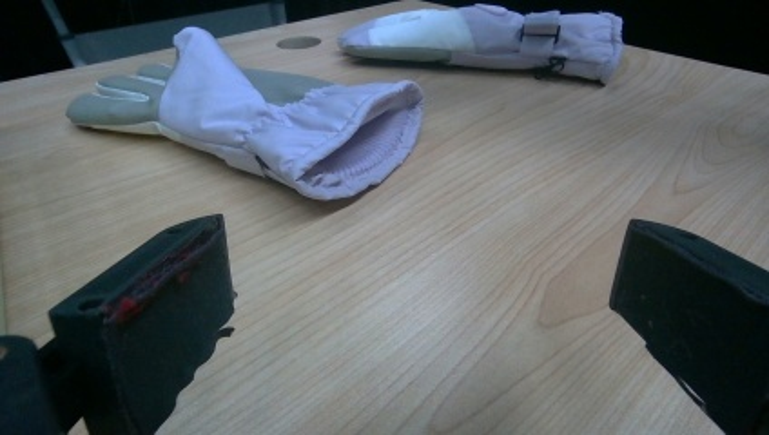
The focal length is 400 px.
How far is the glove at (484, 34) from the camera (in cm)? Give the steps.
Actual span ≈ 22.2 cm
Edges: (367, 22), (621, 49)
Span in pixels = √((621 − 367)² + (49 − 22)²) = 255 px
Depth = focal length × actual span / span in pixels = 400 × 22.2 / 255 = 34.8 cm
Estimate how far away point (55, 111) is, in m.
0.309
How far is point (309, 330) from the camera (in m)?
0.149
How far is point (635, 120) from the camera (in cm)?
27.5
